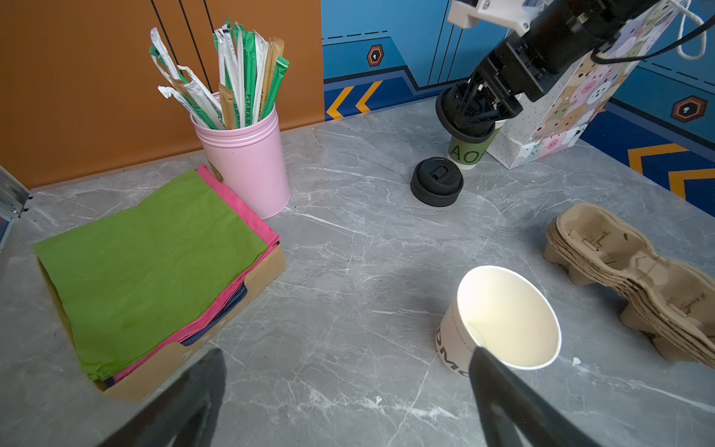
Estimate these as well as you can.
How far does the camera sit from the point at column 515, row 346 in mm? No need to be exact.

262

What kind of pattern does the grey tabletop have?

Marble-like white veins

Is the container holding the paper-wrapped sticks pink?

Yes, the container holding the wrapped sticks is pink.

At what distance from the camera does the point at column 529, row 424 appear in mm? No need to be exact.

65

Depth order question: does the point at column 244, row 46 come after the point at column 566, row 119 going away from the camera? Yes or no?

no

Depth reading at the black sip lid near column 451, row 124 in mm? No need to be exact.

341

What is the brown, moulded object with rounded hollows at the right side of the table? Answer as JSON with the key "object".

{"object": "cup carrier"}

